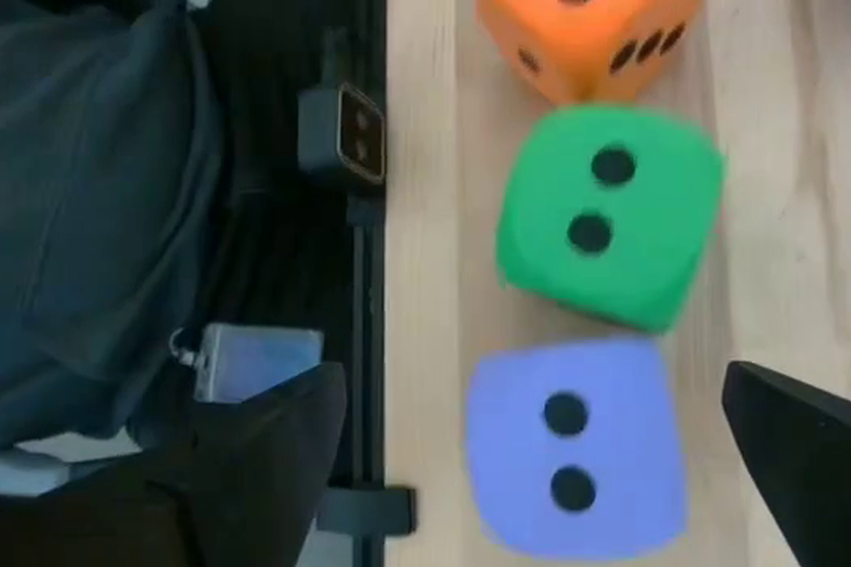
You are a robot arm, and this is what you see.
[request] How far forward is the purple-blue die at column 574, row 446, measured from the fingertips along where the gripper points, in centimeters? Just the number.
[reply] 5.9
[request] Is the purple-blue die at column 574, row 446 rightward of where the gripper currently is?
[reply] Yep.
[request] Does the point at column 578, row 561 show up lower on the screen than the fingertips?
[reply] Yep.
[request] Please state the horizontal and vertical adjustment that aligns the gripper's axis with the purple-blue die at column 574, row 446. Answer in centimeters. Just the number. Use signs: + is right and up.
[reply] [2.2, -6.0]
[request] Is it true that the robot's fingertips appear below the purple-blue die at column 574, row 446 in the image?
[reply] Nope.
